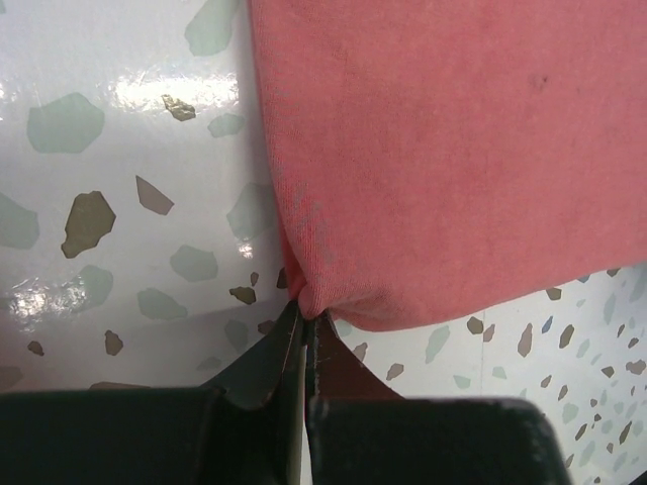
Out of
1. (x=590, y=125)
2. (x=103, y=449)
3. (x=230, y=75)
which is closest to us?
(x=103, y=449)

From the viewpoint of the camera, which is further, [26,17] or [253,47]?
[253,47]

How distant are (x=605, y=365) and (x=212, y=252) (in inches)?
11.19

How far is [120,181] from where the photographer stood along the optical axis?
11.6cm

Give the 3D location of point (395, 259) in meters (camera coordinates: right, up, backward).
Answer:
(0.025, -0.005, -0.150)

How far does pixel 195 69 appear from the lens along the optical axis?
0.388 feet

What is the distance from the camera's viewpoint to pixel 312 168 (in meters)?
0.134

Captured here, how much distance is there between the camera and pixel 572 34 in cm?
17.3

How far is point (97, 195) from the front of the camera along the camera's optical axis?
0.374 ft

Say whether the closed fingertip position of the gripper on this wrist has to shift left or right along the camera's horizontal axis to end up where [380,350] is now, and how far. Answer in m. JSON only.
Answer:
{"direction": "right", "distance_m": 0.031}

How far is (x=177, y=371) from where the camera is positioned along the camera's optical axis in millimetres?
136

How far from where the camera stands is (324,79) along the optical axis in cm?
13.1

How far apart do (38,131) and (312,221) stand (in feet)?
0.267

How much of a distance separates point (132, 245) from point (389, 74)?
104 mm

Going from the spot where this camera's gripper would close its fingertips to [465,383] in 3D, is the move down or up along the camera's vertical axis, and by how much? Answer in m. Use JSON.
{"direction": "down", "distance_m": 0.049}

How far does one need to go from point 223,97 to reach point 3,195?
0.217 ft

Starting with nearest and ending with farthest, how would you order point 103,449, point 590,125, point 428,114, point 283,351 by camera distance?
point 103,449 → point 283,351 → point 428,114 → point 590,125

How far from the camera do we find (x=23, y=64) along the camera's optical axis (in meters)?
0.100

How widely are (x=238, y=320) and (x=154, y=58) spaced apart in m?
0.088

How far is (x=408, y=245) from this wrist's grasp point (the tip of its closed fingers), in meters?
0.046

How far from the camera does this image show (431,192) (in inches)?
6.09

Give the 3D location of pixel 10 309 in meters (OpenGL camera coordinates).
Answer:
(-0.090, -0.018, -0.110)

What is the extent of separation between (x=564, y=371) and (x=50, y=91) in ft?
0.970

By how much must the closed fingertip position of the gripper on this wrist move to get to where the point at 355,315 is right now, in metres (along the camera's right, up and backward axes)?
(0.018, -0.002, -0.003)

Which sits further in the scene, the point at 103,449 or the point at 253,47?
the point at 253,47

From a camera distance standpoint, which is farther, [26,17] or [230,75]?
[230,75]

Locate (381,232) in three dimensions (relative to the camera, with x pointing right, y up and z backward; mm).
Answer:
(19, 5, -147)
